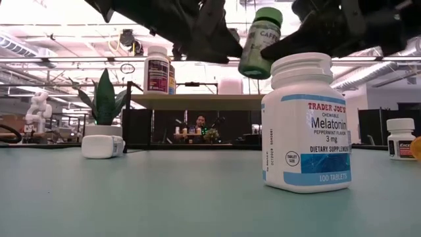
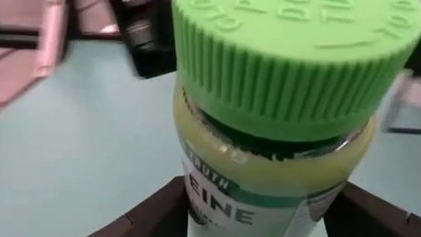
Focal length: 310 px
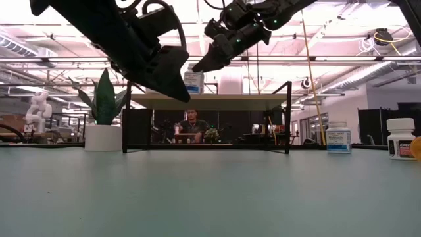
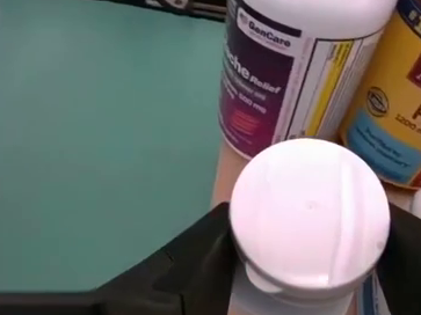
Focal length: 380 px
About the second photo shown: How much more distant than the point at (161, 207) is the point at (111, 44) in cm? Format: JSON {"result_cm": 55.8}
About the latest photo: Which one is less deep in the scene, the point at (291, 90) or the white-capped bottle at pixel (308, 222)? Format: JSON {"result": "white-capped bottle at pixel (308, 222)"}
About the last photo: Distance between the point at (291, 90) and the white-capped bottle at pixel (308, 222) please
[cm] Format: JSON {"result_cm": 7.1}
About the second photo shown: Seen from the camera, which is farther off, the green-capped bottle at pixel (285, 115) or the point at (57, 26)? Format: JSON {"result": "point at (57, 26)"}
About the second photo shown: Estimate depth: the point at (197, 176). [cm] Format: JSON {"result_cm": 7.6}
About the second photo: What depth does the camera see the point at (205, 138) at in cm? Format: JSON {"result_cm": 6.7}
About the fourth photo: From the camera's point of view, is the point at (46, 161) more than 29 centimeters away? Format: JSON {"result": true}
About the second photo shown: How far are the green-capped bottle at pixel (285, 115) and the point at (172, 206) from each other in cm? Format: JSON {"result_cm": 4.1}
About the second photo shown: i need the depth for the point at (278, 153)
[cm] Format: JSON {"result_cm": 6.2}
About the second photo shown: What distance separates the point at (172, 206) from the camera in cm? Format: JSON {"result_cm": 7.9}
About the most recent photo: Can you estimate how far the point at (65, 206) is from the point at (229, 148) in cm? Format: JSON {"result_cm": 20.0}
